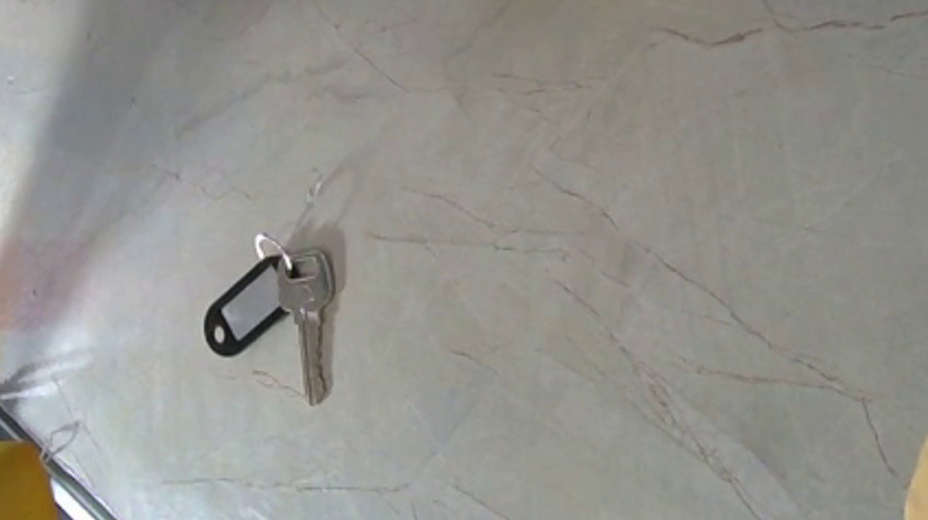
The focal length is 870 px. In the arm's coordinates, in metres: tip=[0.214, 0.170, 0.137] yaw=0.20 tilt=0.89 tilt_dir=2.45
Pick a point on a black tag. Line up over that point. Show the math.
Black tag: at (273, 312)
Going straight down, the gripper lands at: (828, 398)
Error right in the picture ≈ -0.191 m
Error up in the picture ≈ 0.023 m
Picture right, in the arm's axes = (cos(yaw), sin(yaw)) = (cos(0.20), sin(0.20)) = (0.980, 0.199)
Picture up, in the arm's axes = (-sin(yaw), cos(yaw)) = (-0.199, 0.980)
Move = error right · picture right + error up · picture up = -0.191 · (0.980, 0.199) + 0.023 · (-0.199, 0.980) = (-0.192, -0.015) m
New position = tip + move = (0.214, 0.170) + (-0.192, -0.015) = (0.022, 0.155) m
Distance to move = √((-0.192)² + (-0.015)²) = 0.193 m
Lined up already (within 0.02 m)? 0.193 ≥ 0.02, so no
